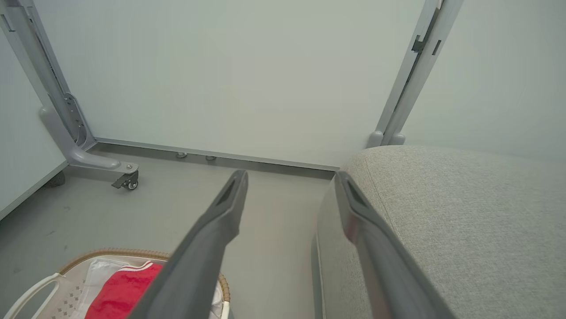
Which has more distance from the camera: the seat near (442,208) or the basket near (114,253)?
The basket.
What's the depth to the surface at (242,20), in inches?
20.5 in.
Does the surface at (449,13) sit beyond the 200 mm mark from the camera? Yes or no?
Yes.
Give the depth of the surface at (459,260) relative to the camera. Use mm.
217 mm.
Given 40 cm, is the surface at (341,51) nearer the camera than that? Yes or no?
No.
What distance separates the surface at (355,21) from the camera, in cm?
51.0 cm.
